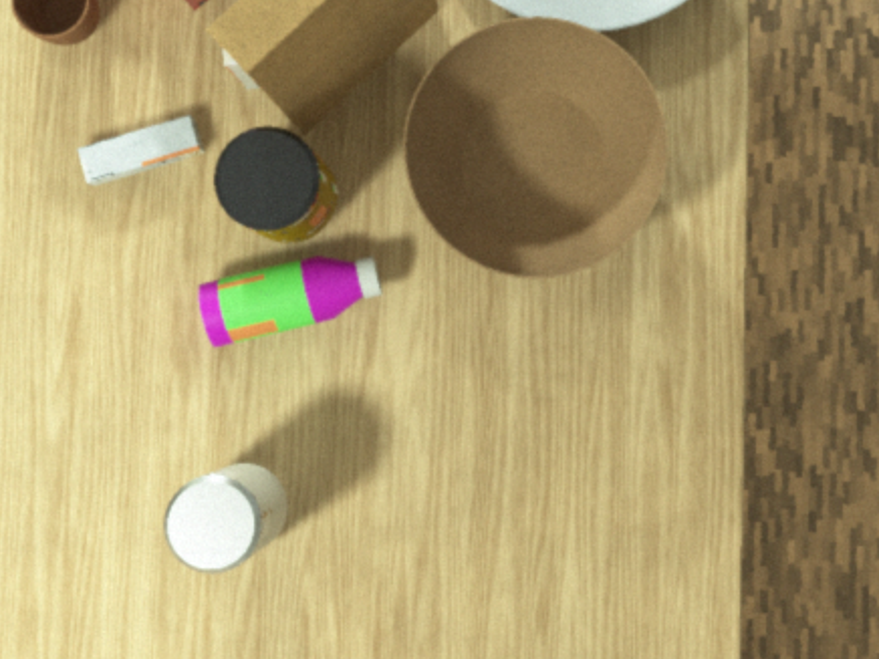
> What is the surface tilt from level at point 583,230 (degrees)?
54
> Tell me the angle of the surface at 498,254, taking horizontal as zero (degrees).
64
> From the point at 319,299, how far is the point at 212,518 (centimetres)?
18
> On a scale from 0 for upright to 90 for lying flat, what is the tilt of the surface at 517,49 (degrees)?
26
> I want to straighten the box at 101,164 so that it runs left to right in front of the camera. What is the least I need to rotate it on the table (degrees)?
17
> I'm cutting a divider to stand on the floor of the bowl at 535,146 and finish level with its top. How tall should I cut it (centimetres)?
8
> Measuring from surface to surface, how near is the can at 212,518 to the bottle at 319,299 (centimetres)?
9
